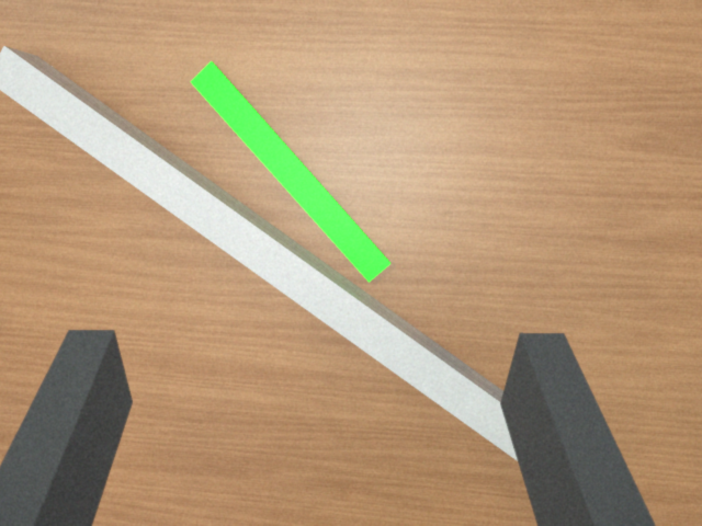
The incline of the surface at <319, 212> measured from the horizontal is 0°.
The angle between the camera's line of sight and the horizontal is 80°.
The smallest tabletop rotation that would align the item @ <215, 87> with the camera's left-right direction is 48°.
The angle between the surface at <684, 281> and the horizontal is 0°.
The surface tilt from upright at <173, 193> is 90°.
